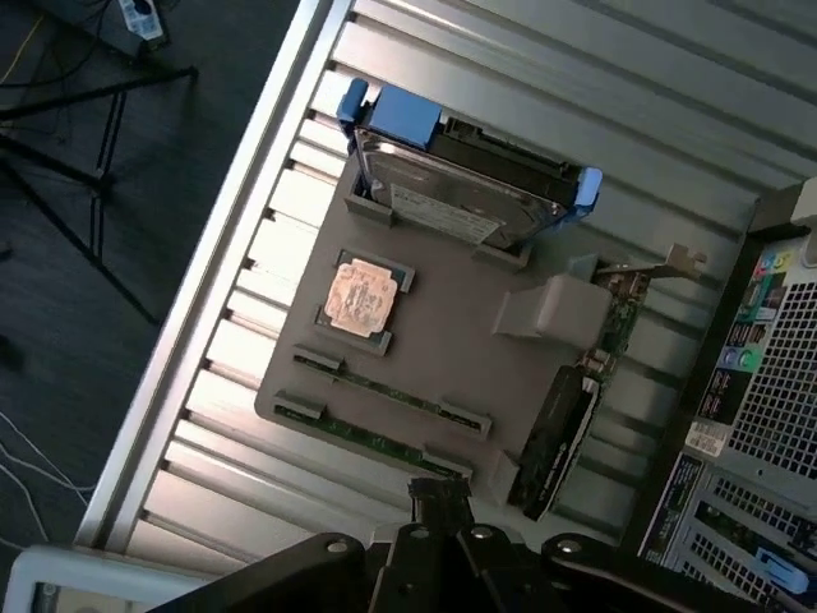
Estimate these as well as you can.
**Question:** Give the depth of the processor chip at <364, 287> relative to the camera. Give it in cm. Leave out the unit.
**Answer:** 34.7

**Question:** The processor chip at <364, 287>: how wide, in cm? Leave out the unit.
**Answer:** 4.4

